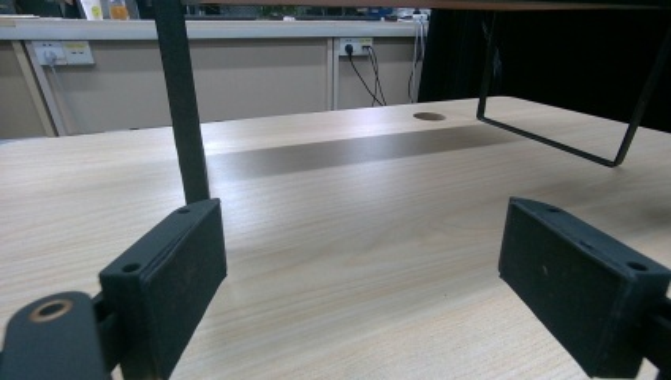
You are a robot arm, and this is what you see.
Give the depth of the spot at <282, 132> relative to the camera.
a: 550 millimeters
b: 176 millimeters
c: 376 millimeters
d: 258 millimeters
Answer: c
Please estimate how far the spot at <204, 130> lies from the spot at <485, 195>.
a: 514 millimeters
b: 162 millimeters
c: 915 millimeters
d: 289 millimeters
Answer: d
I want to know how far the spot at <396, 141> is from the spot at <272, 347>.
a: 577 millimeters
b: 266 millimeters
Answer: b
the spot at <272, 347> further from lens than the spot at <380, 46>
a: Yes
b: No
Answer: b
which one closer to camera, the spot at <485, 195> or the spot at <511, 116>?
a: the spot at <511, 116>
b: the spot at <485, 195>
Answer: b
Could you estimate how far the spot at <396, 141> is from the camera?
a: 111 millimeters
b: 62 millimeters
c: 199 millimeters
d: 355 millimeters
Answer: d
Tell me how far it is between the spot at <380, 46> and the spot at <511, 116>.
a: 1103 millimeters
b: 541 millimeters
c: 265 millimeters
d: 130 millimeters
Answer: a
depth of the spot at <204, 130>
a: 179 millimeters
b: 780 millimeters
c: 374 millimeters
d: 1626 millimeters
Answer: c
